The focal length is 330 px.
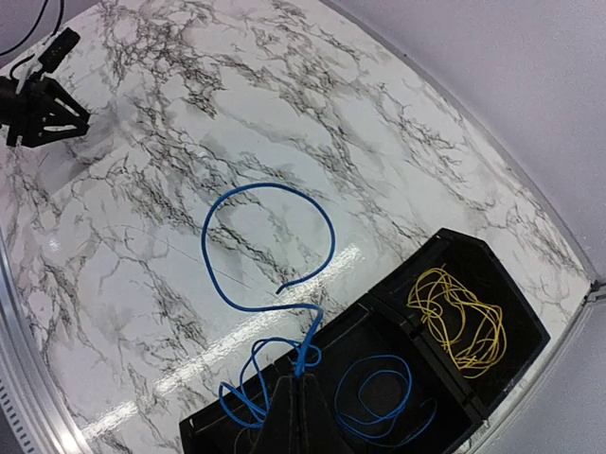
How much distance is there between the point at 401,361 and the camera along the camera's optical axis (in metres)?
0.326

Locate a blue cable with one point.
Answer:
(210, 269)

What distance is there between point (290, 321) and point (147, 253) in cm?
18.9

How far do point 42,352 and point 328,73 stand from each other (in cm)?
57.6

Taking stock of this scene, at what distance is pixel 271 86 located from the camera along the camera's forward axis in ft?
1.498

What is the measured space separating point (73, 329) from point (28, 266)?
4.92 inches

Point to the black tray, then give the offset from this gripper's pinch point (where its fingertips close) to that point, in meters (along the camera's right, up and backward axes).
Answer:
(431,248), offset (0.150, 0.025, -0.249)

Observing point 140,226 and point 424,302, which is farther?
point 140,226

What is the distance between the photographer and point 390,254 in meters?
0.374

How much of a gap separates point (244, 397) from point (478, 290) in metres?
0.279

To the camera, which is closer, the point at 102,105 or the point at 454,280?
the point at 454,280

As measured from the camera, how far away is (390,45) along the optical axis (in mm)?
502

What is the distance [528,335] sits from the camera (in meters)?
0.277

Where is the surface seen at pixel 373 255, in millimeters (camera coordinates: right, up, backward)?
(91, -37, -374)

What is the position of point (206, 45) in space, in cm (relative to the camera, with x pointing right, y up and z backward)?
(-15.2, 30.7, -49.1)

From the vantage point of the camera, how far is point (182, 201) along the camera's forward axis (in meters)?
0.391

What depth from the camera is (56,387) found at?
11.90 inches

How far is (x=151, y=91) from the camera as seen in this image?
45.4 centimetres

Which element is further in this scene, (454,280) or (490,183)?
(490,183)
